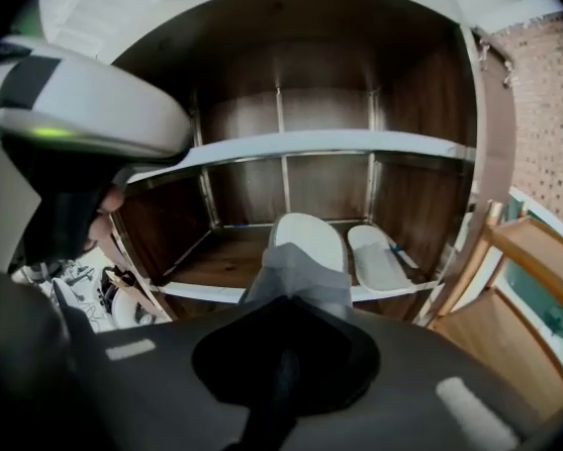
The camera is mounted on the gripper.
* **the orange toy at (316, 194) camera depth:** not in the image
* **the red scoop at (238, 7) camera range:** not in frame
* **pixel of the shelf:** (306, 149)
